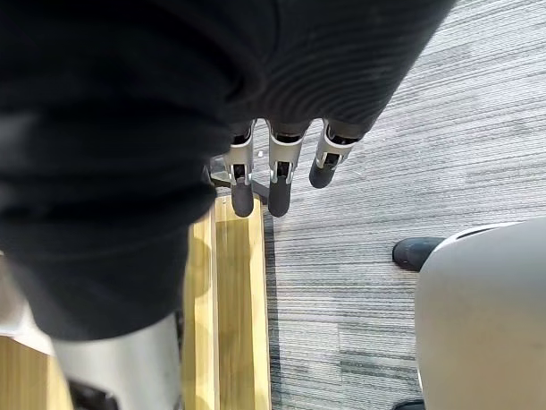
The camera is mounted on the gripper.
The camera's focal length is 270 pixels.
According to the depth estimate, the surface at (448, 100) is 50.9 cm from the camera.
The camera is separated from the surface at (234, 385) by 50.3 cm.
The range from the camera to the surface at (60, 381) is 23.5 cm.
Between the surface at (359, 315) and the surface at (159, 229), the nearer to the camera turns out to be the surface at (159, 229).
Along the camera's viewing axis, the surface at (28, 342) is 22.2 cm out.
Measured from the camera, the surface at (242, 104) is 6.3 cm away.
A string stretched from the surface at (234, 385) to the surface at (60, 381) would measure 34.9 cm.
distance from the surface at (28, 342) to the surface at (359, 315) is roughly 49.9 cm
